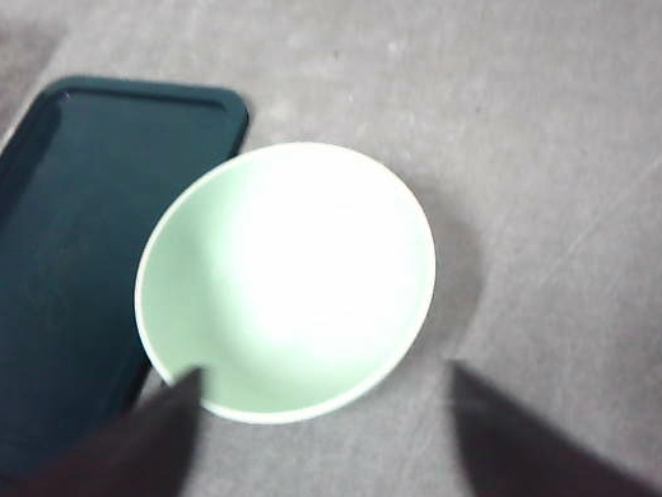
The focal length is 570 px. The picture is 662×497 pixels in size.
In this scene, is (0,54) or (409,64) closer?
(409,64)

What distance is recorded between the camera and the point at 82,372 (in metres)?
0.304

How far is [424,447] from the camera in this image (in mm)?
262

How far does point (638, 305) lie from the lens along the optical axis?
27.6cm

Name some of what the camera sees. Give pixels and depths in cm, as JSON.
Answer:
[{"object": "bowl", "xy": [285, 282], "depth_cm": 31.6}, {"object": "tray", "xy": [28, 284], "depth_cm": 33.6}]

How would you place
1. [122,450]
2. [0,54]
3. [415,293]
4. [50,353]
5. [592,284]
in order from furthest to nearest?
[0,54], [50,353], [592,284], [415,293], [122,450]

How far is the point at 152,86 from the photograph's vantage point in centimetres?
39.3

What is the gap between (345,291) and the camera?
1.005ft

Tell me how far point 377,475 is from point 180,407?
0.579ft

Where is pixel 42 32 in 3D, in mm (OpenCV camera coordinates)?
(-229, -171, 455)

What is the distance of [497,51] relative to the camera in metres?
0.366

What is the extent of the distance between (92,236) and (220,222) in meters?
0.091

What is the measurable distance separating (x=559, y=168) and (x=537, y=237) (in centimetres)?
4.5

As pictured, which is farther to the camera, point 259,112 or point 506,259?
point 259,112

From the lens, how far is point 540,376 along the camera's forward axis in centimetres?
26.8

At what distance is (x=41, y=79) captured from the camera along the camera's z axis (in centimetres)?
42.8

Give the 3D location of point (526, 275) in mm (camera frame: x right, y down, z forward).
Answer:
(99, 14, 293)

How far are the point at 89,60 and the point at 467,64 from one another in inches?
10.83
